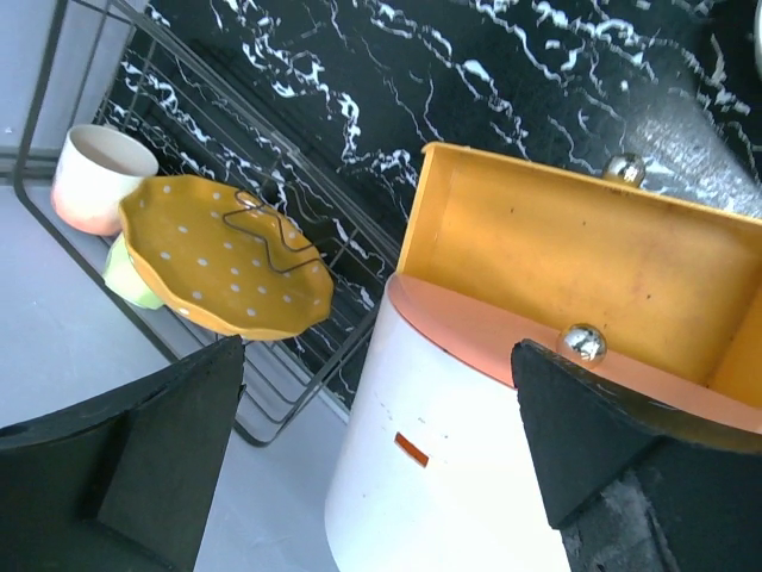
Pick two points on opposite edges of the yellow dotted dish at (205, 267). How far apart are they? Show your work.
Physical span ~ 18.8 cm
Edge pixels: (120, 208), (329, 312)
Span in pixels = sqrt((329 - 120)**2 + (312 - 208)**2) = 233 px
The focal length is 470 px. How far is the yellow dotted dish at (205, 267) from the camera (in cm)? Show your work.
Distance from the camera = focal length * physical span / span in pixels = 470 * 18.8 / 233 = 37.9 cm
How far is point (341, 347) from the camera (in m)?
0.47
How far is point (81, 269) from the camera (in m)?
0.48
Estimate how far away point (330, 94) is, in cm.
45.7
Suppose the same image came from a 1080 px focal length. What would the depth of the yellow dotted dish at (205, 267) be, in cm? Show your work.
Distance from the camera = focal length * physical span / span in pixels = 1080 * 18.8 / 233 = 87.1 cm
